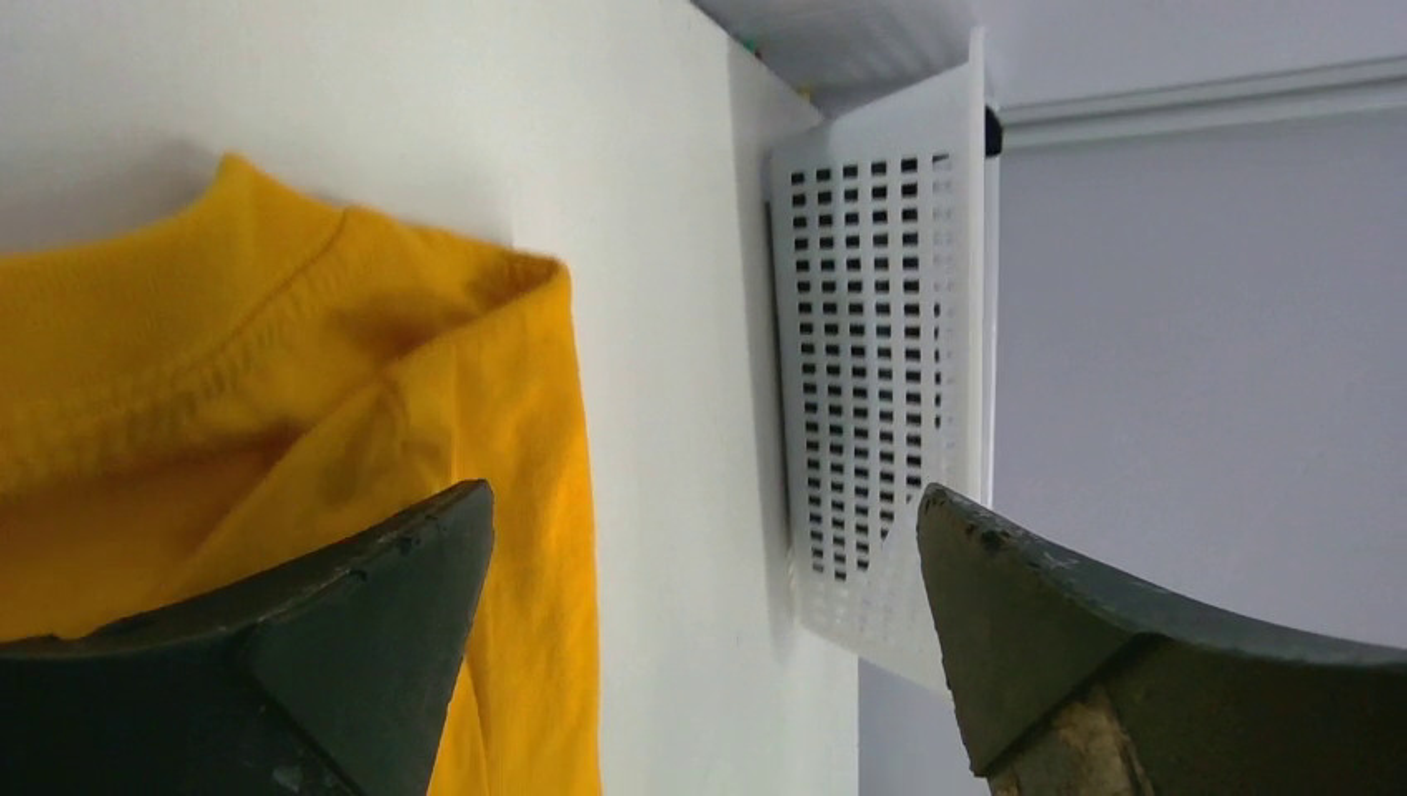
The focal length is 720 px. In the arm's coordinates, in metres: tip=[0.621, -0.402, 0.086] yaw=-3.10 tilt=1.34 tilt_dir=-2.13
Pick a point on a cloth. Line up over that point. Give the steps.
Cloth: at (286, 360)
Where the gripper would land: (510, 489)
Gap right in the picture ≈ -0.057 m
Gap up in the picture ≈ 0.024 m
Picture right, in the arm's axes = (cos(yaw), sin(yaw)) = (cos(-3.10), sin(-3.10)) = (-0.999, -0.042)
Picture up, in the arm's axes = (-sin(yaw), cos(yaw)) = (0.042, -0.999)
Move = gap right × picture right + gap up × picture up = -0.057 × (-0.999, -0.042) + 0.024 × (0.042, -0.999) = (0.058, -0.022) m
Goal = tip + move = (0.621, -0.402) + (0.058, -0.022) = (0.679, -0.424) m
Length of the move = √(0.058² + (-0.022)²) = 0.062 m
Lined up before moving (within 0.02 m)? 0.062 ≥ 0.02, so no
